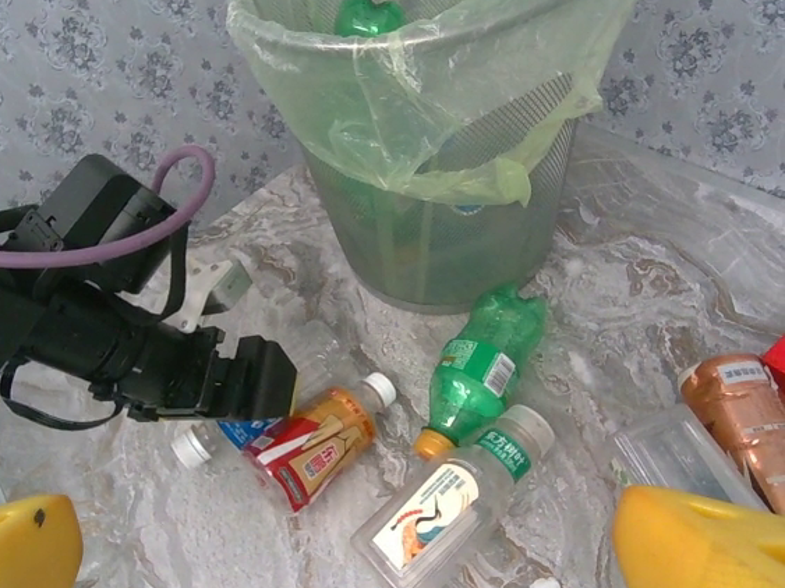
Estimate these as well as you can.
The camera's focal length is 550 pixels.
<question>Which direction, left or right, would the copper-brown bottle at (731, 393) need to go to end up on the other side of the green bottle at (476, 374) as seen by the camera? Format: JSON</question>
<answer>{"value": "left"}</answer>
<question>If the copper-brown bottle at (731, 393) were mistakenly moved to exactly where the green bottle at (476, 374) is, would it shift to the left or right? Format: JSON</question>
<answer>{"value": "left"}</answer>
